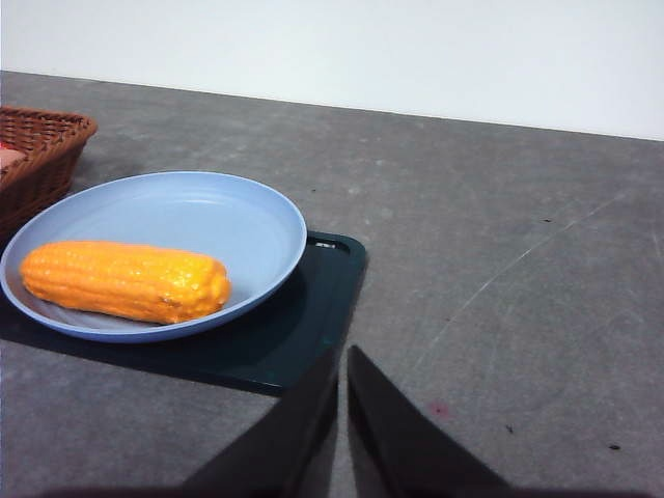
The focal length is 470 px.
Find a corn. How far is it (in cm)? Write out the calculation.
Location: (130, 280)
Edge pixels: (21, 265), (228, 295)
Span in the image = √((228 − 21)² + (295 − 265)²) = 209 px
True span ≈ 13.2 cm
Depth = focal length × true span / span in the image = 470 × 13.2 / 209 = 29.7 cm
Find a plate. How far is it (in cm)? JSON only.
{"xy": [231, 218], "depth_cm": 39.8}
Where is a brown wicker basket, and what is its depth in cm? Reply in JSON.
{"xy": [28, 184], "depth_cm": 36.6}
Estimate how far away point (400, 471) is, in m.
0.068
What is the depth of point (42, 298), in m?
0.294
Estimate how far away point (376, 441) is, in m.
0.076
